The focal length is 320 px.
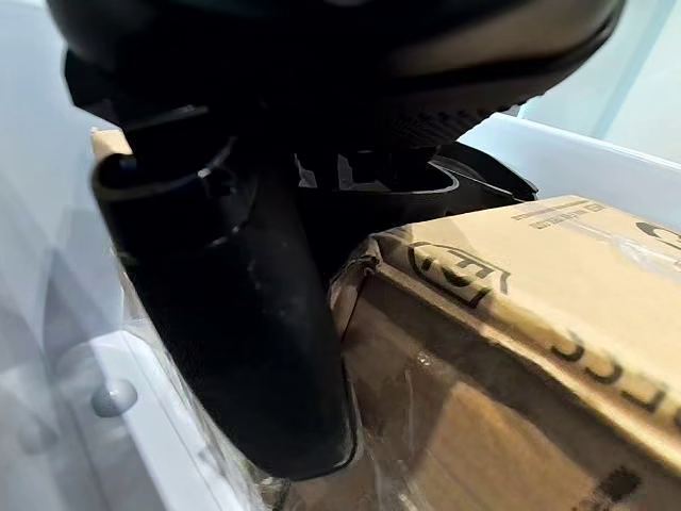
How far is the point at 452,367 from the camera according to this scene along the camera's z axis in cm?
7.9

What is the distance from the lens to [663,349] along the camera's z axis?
6.7 centimetres

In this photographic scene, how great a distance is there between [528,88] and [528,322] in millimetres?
46

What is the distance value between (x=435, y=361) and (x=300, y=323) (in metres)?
0.041

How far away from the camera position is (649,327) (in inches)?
2.88

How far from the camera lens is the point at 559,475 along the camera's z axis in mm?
70

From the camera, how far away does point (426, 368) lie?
8.3cm

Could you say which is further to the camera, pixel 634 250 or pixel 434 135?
pixel 634 250

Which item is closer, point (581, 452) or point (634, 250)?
point (581, 452)

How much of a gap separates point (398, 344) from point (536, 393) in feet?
0.107

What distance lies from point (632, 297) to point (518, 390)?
0.044 m

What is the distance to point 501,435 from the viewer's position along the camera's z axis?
0.075 m

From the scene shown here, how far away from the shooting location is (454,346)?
79mm

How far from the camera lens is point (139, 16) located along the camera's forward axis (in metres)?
0.039

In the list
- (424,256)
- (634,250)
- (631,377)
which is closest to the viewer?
(631,377)

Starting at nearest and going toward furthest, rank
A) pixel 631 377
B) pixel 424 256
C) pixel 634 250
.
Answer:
pixel 631 377 < pixel 424 256 < pixel 634 250

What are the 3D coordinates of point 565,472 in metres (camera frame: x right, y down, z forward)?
(0.049, 0.046, 0.069)

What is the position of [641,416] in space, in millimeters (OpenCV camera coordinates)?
(58, 30, 60)

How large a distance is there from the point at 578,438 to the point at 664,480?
0.054 feet

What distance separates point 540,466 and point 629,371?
0.029 m

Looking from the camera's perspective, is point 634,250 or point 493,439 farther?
point 634,250

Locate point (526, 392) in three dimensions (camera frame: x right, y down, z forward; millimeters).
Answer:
(41, 29, 70)

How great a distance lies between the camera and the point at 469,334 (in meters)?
0.076
